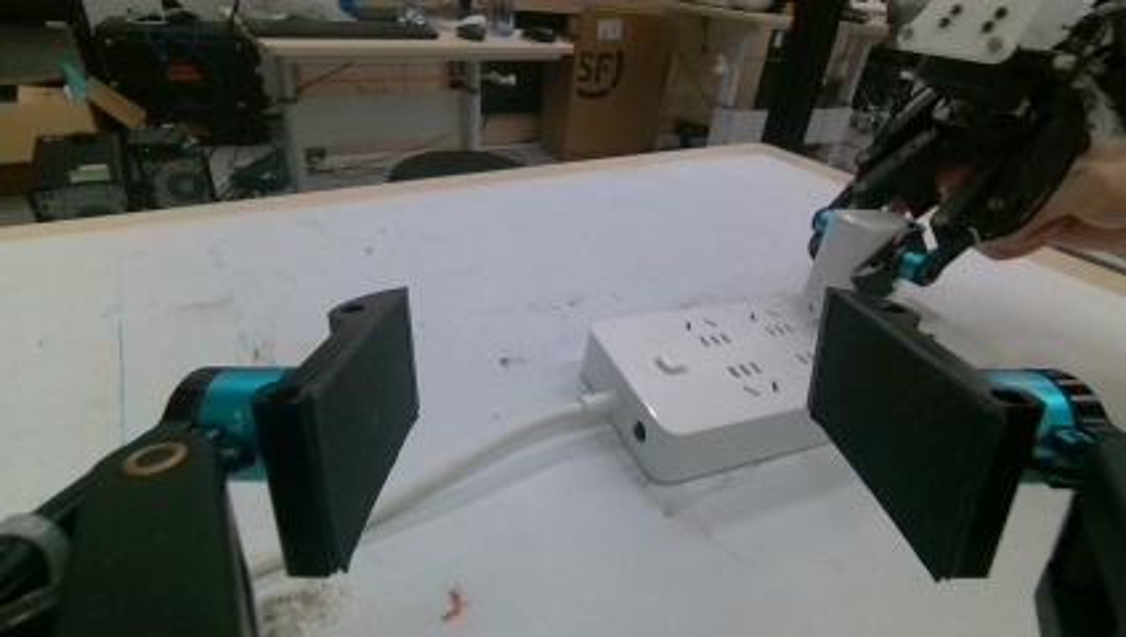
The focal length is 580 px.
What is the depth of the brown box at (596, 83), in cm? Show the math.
True size ≈ 58.3 cm
Endpoints: (545, 79), (664, 89)
Size in pixels = √((664 - 545)² + (89 - 79)²) = 119 px
Depth = focal length × true size / size in pixels = 580 × 58.3 / 119 = 284.2 cm
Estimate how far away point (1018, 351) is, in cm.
37.4
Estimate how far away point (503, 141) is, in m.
2.800
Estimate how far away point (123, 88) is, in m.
2.180
